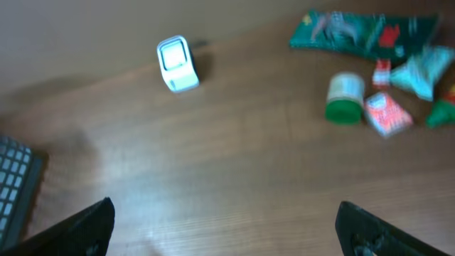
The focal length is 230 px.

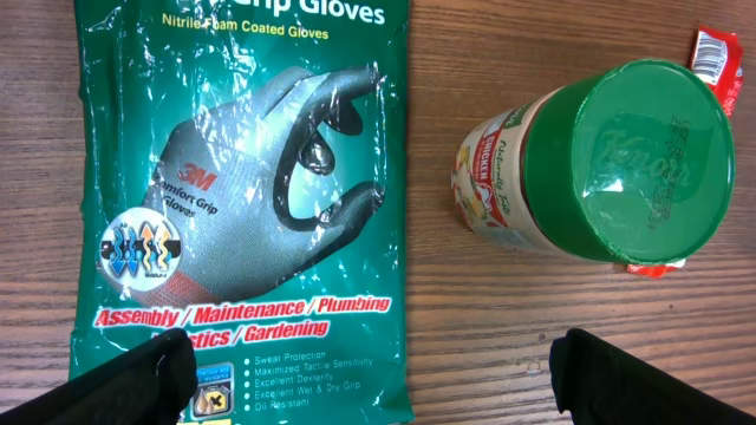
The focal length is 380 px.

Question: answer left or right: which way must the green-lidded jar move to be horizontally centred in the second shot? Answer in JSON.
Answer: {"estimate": "left"}

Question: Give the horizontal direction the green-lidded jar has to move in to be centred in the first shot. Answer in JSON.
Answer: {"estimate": "left"}

